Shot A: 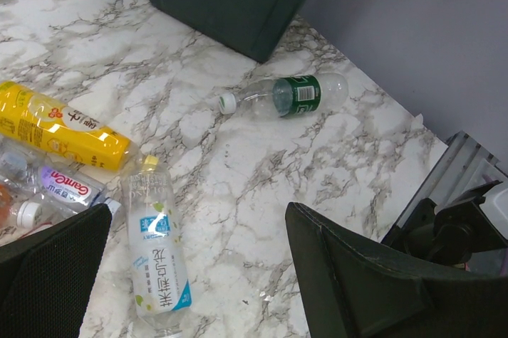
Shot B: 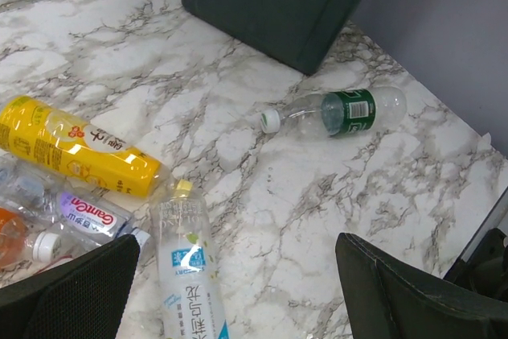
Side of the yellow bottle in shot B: left.
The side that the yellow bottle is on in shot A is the left.
